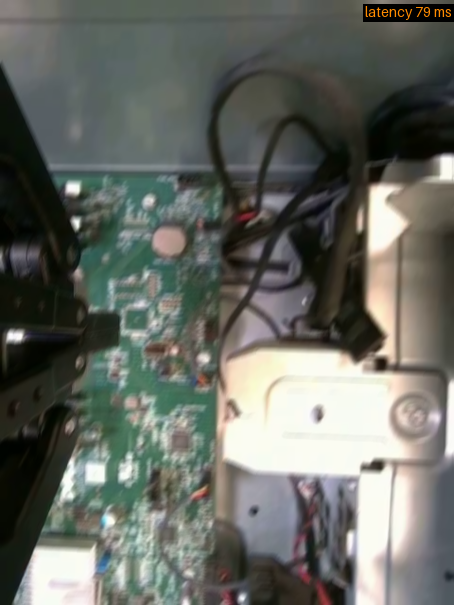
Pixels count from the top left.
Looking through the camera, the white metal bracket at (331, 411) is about 14 centimeters away.
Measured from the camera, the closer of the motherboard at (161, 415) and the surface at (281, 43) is the surface at (281, 43).
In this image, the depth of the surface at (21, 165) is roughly 8 centimeters.
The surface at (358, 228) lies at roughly 15 centimeters from the camera.
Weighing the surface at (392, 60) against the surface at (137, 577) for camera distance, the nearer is the surface at (392, 60).
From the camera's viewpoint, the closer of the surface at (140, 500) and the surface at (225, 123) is the surface at (225, 123).
